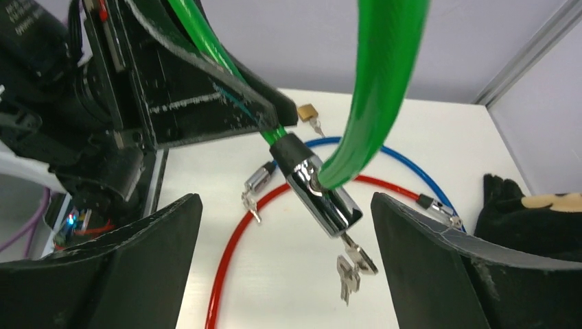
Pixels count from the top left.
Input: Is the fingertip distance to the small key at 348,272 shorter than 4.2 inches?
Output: yes
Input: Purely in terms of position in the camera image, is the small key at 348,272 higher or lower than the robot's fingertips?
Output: lower
